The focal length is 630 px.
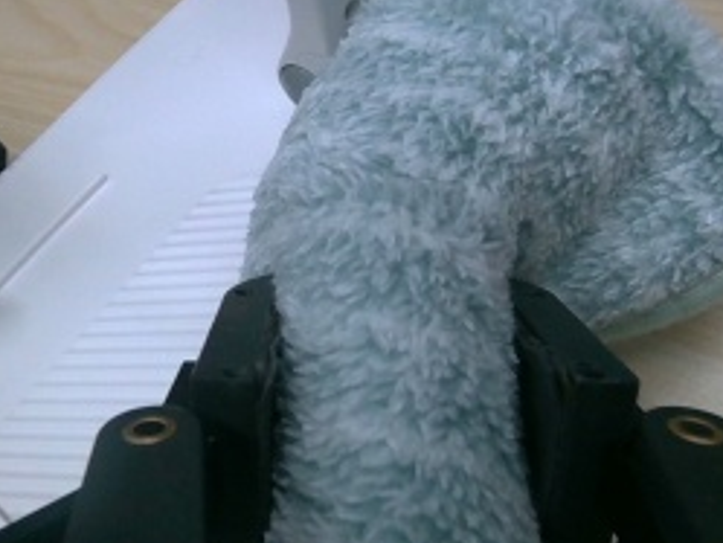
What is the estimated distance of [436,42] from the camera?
0.091 m

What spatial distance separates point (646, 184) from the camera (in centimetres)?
9.6

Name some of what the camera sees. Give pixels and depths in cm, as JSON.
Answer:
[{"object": "fluffy pale blue-grey cloth", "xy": [468, 242], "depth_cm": 8.3}]

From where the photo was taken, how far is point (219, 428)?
6.7cm

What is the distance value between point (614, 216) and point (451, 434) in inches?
1.81

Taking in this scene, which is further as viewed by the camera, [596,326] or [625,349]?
[625,349]

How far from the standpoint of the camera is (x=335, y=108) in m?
0.092

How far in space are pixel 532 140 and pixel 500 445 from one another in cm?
4.1

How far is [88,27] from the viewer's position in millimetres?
239

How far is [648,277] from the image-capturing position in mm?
94

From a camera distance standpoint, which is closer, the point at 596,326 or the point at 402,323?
the point at 402,323

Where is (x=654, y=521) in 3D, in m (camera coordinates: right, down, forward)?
(0.028, 0.024, 0.060)

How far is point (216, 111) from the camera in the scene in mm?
172

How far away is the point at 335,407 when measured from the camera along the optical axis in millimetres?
72

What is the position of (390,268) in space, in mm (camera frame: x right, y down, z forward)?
(4, 0, 79)

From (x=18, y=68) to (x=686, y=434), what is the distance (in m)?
0.253

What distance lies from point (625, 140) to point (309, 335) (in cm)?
5.3

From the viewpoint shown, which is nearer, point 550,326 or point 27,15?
point 550,326
